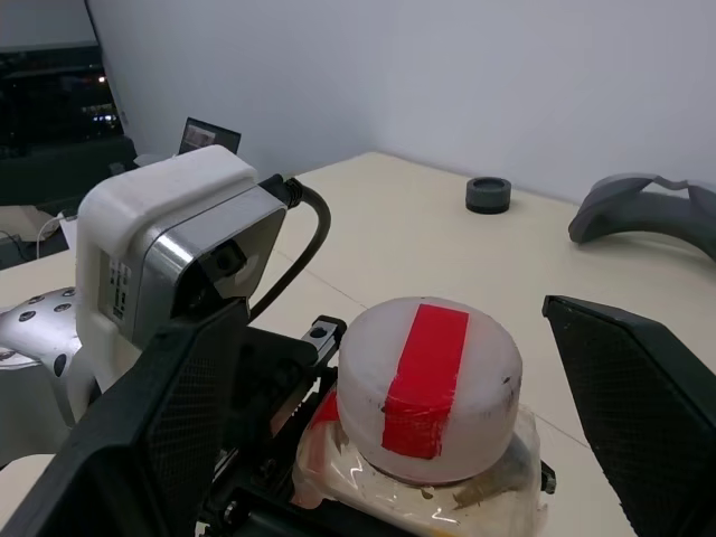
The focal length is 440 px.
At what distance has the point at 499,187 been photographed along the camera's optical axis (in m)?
0.619

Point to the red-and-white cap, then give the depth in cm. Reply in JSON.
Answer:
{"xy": [430, 386], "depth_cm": 7.9}

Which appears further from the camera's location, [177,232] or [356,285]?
[356,285]

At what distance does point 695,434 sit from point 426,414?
0.038 meters

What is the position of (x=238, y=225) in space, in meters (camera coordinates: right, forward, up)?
(-0.028, 0.109, 0.010)

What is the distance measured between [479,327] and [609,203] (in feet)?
1.524

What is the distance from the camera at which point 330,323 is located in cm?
17.9

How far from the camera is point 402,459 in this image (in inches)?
3.20

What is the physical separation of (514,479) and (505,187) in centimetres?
56.7

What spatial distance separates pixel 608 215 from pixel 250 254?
0.493 m

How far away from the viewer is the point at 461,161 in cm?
74.3

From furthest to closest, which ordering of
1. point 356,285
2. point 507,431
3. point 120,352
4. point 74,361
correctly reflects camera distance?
point 356,285 > point 74,361 > point 120,352 > point 507,431

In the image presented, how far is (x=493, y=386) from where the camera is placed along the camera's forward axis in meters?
0.084

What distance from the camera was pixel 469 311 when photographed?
3.85 inches

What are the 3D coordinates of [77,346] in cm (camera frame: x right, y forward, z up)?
(-10.0, 15.9, -2.9)

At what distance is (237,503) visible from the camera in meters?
0.113

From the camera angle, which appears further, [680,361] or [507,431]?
[507,431]

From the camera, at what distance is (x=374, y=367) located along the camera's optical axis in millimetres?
83
